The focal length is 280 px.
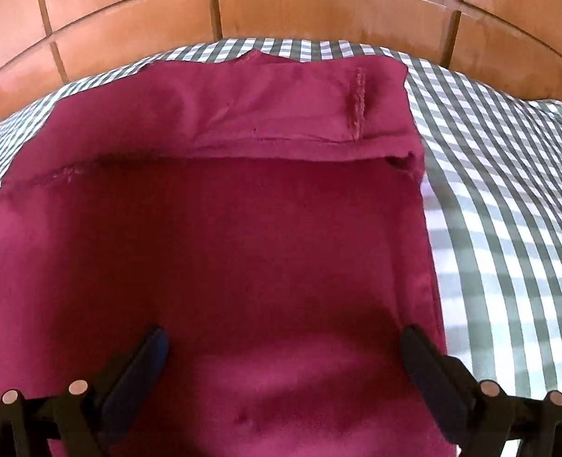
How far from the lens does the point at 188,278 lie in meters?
0.131

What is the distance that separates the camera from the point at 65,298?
124 mm

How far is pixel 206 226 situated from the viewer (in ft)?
0.487

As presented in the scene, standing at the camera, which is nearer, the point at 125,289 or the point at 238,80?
the point at 125,289

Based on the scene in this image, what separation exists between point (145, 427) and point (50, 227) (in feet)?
0.519

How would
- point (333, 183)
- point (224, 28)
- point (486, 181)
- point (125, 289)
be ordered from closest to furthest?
1. point (125, 289)
2. point (333, 183)
3. point (486, 181)
4. point (224, 28)

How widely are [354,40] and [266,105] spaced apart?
312mm

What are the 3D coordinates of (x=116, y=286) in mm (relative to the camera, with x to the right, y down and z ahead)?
(-86, 29, 129)

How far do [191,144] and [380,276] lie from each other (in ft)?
0.488

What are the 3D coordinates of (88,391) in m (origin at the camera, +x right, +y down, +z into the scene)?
(-0.056, 0.045, 0.059)

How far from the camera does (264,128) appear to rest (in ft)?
0.609

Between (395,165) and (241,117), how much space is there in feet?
0.365

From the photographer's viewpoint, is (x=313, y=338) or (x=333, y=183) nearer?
(x=313, y=338)

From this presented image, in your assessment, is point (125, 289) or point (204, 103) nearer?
point (125, 289)

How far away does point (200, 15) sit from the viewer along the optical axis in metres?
0.365

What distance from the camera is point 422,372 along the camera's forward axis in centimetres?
8.3

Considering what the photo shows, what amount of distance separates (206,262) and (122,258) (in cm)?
5.1

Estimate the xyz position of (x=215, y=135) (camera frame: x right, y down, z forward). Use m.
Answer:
(-0.045, -0.065, 0.186)

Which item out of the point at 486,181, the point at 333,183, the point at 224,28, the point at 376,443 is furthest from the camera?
the point at 224,28

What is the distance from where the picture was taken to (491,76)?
36.2 cm

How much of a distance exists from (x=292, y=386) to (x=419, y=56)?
508 millimetres

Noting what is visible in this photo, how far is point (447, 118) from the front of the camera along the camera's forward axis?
9.93 inches

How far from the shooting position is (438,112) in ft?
0.844
